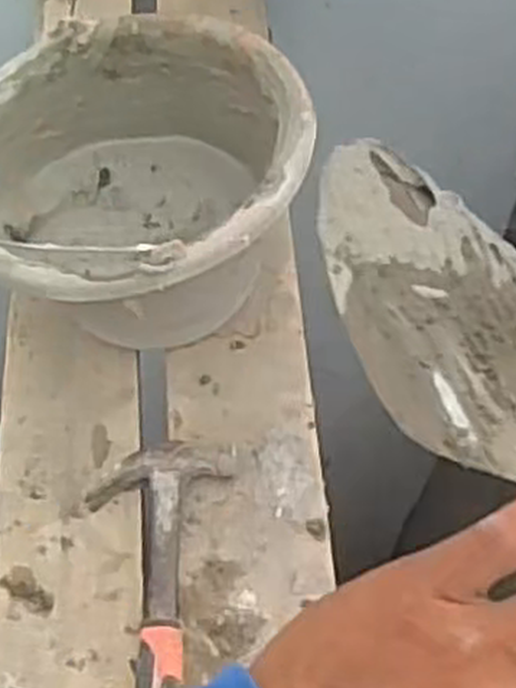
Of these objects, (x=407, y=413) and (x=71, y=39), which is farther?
(x=71, y=39)

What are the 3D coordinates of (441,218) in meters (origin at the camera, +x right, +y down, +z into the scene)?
(0.068, -0.047, 0.377)

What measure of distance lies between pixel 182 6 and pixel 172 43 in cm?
25.7

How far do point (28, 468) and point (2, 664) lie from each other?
141mm

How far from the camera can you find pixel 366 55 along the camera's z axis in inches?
45.78

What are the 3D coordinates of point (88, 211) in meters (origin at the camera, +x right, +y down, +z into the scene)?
(-0.130, -0.102, 0.754)

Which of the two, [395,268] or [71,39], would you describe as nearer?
[395,268]

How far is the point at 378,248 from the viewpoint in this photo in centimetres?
35.4

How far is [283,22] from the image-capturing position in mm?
1115

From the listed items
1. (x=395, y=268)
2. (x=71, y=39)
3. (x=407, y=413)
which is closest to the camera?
(x=407, y=413)

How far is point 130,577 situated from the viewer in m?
0.67

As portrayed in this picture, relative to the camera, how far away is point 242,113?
733 millimetres

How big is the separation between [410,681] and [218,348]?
498 millimetres

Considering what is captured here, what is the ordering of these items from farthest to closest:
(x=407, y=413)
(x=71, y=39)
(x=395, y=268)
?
1. (x=71, y=39)
2. (x=395, y=268)
3. (x=407, y=413)

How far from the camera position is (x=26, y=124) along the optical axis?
2.401ft

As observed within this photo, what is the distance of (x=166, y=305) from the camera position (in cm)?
77.5

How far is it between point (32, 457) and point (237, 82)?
0.31m

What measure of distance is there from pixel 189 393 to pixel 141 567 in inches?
5.39

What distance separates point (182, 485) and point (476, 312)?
0.39 meters

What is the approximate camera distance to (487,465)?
0.30 metres

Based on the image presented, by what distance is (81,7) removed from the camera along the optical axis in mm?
994

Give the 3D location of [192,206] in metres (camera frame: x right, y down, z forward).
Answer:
(-0.051, -0.104, 0.755)
